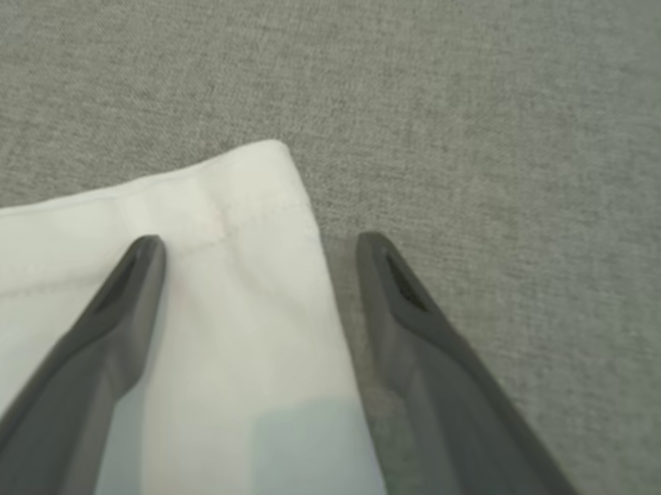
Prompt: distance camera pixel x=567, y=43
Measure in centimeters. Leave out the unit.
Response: 14.3

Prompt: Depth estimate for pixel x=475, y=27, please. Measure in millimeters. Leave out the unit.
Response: 142

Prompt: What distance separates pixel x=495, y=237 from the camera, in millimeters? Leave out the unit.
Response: 118

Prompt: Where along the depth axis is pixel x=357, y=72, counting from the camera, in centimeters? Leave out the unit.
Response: 13.1

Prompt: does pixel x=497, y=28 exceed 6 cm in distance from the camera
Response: yes

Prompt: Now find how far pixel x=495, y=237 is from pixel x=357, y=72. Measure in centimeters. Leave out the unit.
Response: 5.5

